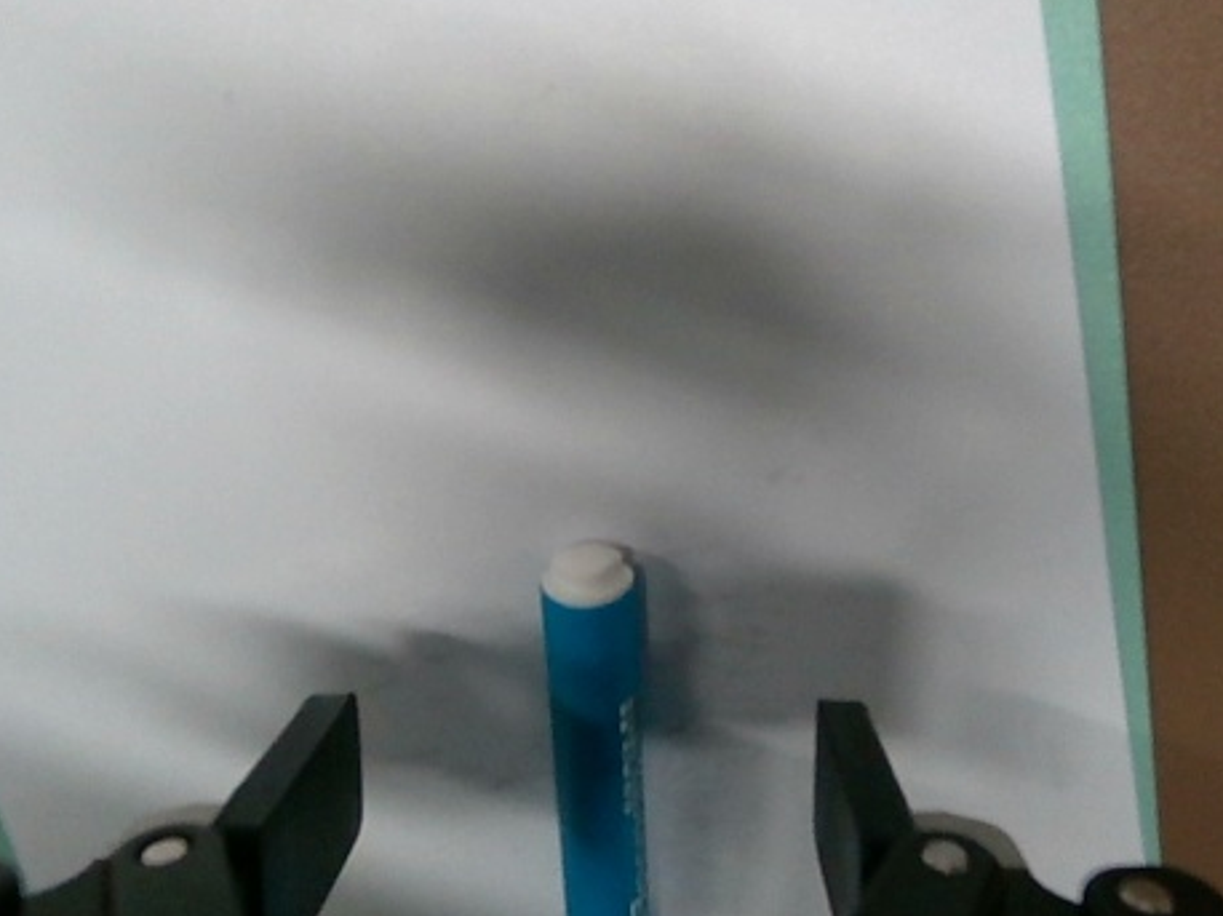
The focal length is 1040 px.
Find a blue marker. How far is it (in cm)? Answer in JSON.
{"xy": [599, 770], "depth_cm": 17.4}
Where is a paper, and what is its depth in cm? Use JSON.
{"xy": [471, 129], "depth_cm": 16.1}
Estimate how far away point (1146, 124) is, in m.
0.159
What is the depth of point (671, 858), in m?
0.192
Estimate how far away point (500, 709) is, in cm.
18.6
